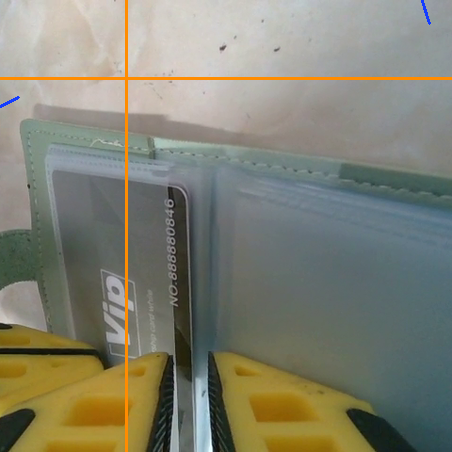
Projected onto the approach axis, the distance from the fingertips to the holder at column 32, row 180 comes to 5.1 cm.
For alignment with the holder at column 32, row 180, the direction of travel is left.
